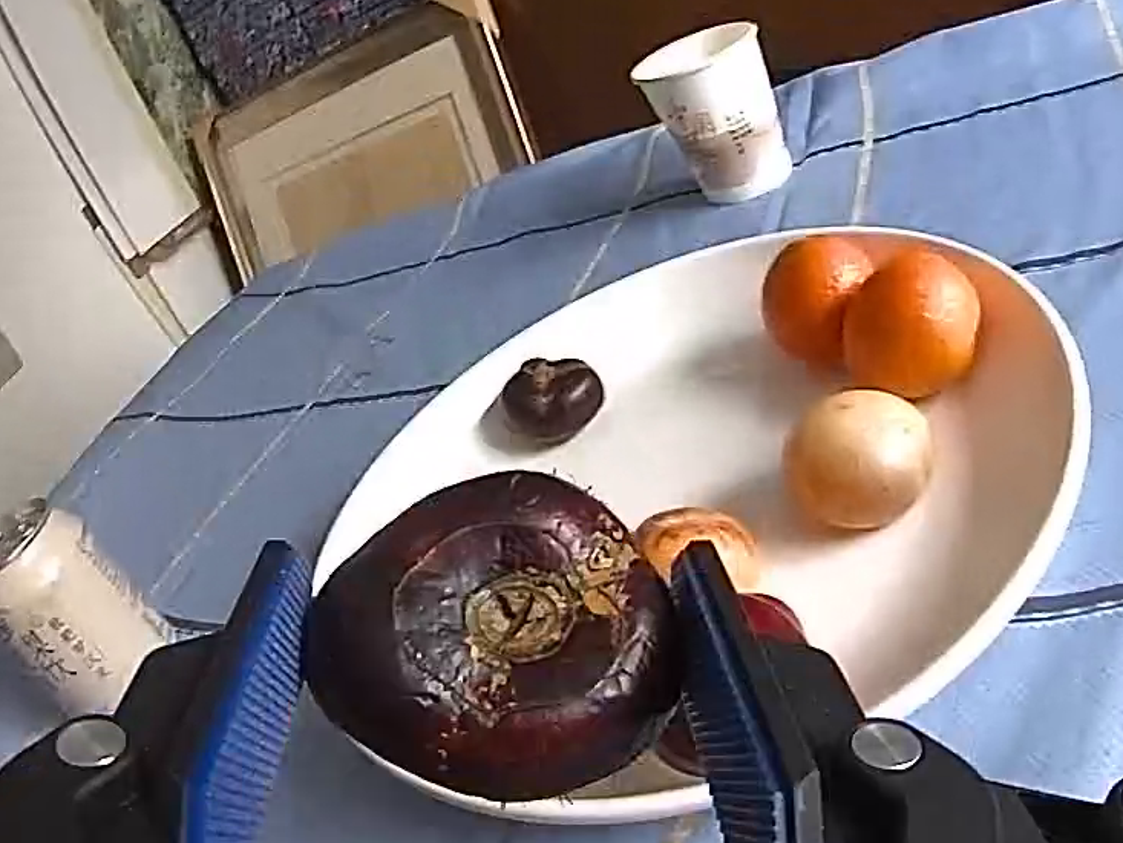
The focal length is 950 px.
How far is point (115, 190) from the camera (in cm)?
162.0
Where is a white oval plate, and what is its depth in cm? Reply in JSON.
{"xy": [995, 586], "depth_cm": 19.2}
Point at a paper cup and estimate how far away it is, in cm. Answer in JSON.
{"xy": [711, 118], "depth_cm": 48.4}
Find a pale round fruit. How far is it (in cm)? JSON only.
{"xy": [857, 459], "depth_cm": 24.7}
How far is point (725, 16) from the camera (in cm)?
126.4
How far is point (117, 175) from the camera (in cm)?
162.4
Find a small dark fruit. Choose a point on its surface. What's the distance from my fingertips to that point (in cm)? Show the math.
Where the fingertips would meet: at (502, 588), depth ≈ 12.9 cm
Small dark fruit: at (553, 399), depth ≈ 36.6 cm
Forward = object depth - fingertip depth = 36.6 - 12.9 = 23.7 cm
Right of the fingertips ≈ 2.2 cm
Down from the fingertips ≈ -0.9 cm
Total distance = √(forward² + right² + down²) = √(23.7² + 2.2² + (-0.9)²) = 23.8 cm
